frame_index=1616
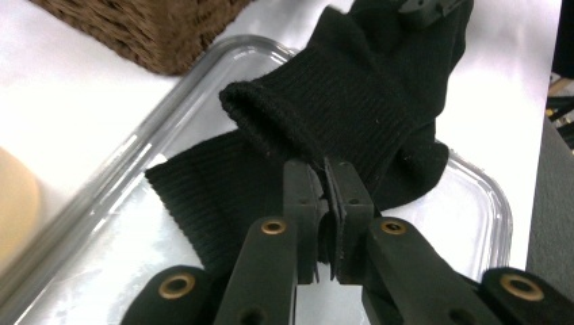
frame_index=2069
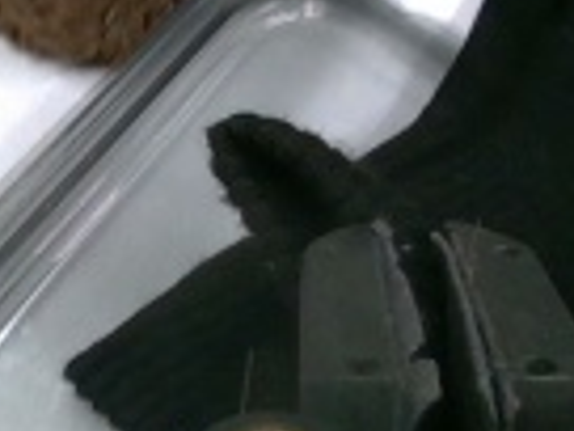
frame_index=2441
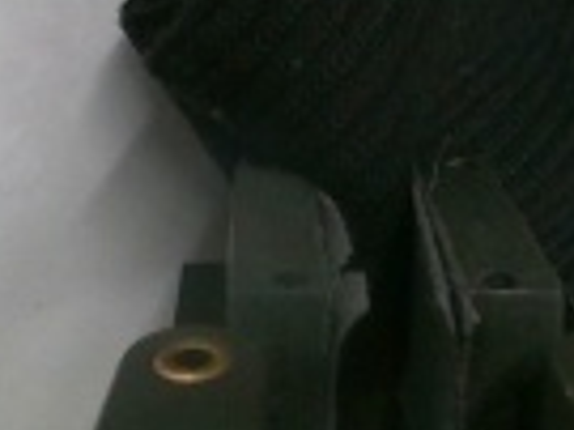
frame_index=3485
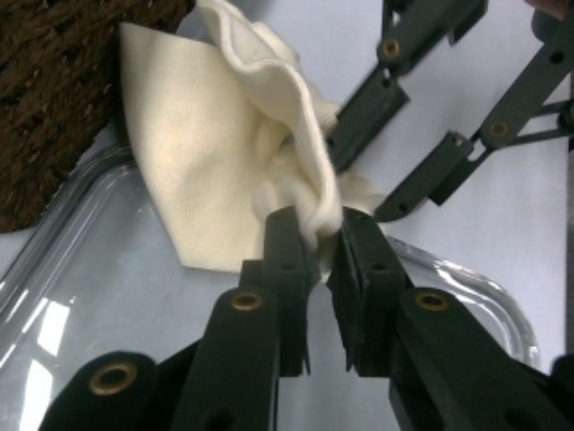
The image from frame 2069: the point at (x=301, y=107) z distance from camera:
18.4 centimeters
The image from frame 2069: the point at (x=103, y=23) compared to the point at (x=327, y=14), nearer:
the point at (x=103, y=23)
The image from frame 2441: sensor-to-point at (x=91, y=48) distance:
11.8 centimeters
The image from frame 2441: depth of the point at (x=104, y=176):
11.6 centimeters
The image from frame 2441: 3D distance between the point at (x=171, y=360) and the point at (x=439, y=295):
2.5 centimeters
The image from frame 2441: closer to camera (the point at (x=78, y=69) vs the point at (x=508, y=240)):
the point at (x=508, y=240)
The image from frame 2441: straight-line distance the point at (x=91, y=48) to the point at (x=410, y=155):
4.5 centimeters
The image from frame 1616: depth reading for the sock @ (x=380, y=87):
14.3 centimeters
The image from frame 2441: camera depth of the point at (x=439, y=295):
8.1 centimeters
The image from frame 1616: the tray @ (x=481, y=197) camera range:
17.9 centimeters
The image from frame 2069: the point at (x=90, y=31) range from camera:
16.4 centimeters
